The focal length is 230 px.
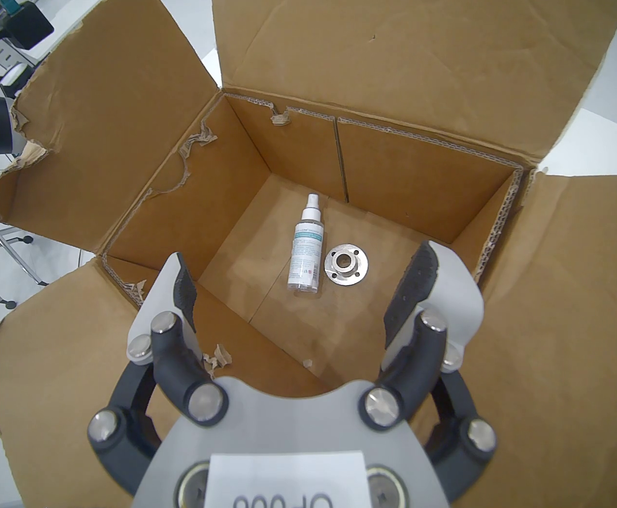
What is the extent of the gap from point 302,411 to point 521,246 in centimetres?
14.6

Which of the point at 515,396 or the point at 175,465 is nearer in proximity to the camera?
the point at 175,465

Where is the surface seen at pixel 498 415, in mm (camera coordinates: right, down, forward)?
(88, 75, 105)

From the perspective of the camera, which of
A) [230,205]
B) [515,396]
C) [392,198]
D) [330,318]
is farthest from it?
[230,205]

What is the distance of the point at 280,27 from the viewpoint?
0.178 meters

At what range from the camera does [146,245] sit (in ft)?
0.845

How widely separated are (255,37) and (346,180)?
16.9cm

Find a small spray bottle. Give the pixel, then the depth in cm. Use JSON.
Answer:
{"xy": [306, 253], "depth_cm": 29.7}

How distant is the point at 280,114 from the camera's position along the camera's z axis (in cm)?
23.2

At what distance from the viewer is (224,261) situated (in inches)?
14.18

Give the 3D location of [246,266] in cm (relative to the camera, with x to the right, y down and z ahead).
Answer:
(-9.7, 2.0, 35.0)

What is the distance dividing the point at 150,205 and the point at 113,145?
6.8 cm

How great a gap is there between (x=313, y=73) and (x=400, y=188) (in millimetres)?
135

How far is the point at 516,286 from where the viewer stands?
0.121m

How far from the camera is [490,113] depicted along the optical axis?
0.462 ft

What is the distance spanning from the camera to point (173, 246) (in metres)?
0.290

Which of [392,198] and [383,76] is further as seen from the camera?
[392,198]

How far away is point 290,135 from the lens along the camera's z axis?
25.8cm

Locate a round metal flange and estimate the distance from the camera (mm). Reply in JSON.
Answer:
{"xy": [346, 262], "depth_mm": 317}
